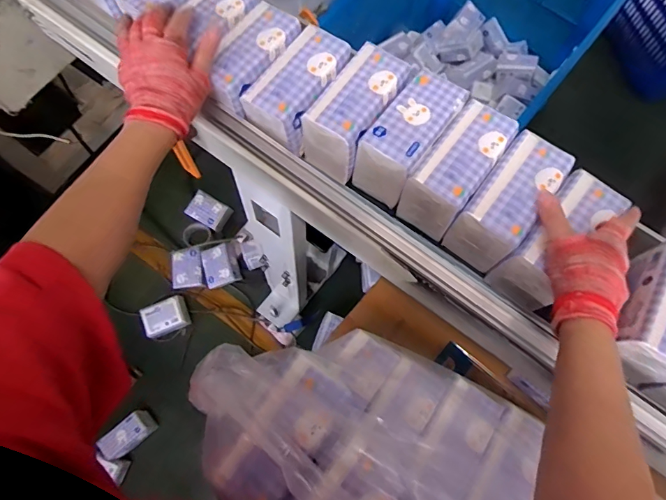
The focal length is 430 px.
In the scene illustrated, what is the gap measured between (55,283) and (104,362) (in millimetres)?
75

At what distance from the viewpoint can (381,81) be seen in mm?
443

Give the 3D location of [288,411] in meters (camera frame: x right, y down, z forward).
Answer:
(-0.035, 0.129, 0.340)

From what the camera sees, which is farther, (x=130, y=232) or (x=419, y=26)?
(x=419, y=26)

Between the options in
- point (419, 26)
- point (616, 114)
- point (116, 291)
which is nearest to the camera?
point (116, 291)

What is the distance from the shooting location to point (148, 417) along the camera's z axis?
120.1 centimetres

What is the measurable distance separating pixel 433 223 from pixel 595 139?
1.31 m

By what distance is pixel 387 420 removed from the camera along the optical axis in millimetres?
419

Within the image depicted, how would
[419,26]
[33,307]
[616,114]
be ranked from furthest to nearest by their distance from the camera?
1. [419,26]
2. [616,114]
3. [33,307]

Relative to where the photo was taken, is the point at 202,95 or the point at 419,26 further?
the point at 419,26

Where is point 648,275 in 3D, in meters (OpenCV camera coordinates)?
(0.305, 0.025, 0.412)

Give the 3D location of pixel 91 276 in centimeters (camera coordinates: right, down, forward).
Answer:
(-19.1, 2.1, 33.5)

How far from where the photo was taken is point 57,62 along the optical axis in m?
0.71

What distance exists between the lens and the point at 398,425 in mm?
419

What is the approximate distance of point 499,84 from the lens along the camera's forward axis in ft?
4.71

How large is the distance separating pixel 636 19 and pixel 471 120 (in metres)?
1.63

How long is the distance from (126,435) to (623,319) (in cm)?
118.9

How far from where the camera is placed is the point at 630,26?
5.192 feet

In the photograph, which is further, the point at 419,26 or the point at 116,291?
the point at 419,26

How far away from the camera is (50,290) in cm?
28.5

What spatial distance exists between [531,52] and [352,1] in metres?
0.68

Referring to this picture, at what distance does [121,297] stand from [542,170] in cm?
118.6

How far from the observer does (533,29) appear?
4.759ft
